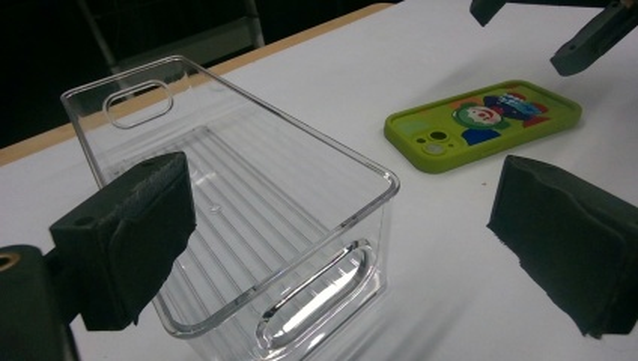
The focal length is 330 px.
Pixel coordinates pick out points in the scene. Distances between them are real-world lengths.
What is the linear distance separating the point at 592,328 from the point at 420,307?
112 mm

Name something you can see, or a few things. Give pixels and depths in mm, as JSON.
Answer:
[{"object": "bin", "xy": [226, 187], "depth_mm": 257}]

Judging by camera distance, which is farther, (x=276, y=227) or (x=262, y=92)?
(x=262, y=92)

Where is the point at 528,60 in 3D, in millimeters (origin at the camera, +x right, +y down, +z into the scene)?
(245, -140, 378)

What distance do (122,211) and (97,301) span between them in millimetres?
18

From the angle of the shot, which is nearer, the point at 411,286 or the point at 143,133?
the point at 411,286

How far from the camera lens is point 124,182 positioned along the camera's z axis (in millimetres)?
76

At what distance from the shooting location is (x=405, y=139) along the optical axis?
10.31 inches

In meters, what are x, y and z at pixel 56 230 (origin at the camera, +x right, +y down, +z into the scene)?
(-0.048, 0.009, 0.059)

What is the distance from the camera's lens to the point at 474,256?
18.7 cm

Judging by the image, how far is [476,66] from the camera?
0.38 meters

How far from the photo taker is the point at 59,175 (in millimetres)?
298

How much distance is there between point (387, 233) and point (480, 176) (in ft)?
0.42

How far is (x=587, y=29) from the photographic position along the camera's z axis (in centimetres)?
19.4

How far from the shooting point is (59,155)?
327 millimetres

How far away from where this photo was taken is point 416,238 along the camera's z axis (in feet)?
0.66

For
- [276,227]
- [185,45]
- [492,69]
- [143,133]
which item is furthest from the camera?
[185,45]

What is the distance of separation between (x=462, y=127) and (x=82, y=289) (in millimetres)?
272
